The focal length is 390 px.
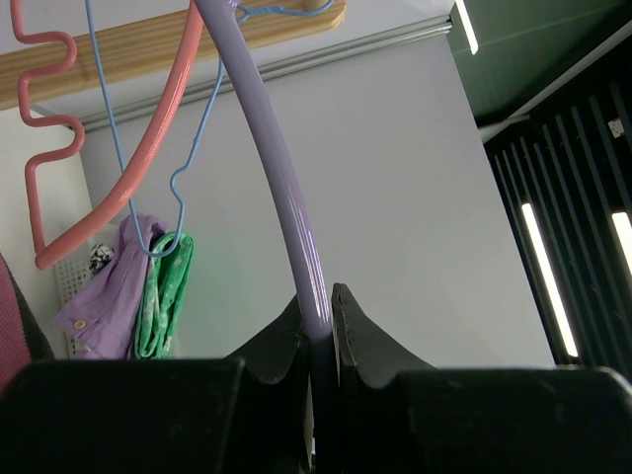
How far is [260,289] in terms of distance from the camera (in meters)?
0.920

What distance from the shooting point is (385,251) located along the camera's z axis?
91.3cm

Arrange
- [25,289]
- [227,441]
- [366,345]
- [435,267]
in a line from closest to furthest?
[227,441], [366,345], [25,289], [435,267]

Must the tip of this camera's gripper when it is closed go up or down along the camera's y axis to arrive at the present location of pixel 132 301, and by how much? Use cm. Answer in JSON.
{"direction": "down", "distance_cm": 8.8}

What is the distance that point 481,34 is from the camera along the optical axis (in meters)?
1.808

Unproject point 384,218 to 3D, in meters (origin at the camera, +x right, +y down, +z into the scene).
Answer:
(0.151, -0.045, 0.918)

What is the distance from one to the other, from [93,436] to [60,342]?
0.802m

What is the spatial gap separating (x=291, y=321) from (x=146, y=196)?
3.120 ft

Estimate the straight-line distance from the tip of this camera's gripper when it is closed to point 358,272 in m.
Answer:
0.770

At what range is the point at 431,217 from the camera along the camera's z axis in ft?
3.001

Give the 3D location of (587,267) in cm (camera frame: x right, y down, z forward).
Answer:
(161.2, 17.9, 231.2)

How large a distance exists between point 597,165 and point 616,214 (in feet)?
0.939

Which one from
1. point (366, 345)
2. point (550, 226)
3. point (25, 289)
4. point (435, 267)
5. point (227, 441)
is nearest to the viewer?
point (227, 441)

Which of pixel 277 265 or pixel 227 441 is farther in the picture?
pixel 277 265

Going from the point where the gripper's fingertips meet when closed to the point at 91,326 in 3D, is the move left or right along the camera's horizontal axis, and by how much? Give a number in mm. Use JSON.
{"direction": "left", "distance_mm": 356}

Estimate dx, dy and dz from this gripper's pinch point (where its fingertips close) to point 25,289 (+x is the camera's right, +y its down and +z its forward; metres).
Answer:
(-0.493, 0.068, 0.485)

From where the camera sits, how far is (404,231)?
36.01 inches

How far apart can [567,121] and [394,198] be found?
1917mm

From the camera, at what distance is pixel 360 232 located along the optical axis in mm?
918

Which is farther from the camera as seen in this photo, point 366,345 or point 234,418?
point 366,345

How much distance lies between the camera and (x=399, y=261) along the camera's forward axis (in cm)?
91.0

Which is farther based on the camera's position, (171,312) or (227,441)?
(171,312)

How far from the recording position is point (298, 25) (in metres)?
0.363

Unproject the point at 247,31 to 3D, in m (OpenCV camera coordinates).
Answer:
(-0.069, -0.194, 0.360)

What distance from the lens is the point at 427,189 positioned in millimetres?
919

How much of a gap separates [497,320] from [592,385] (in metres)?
0.963
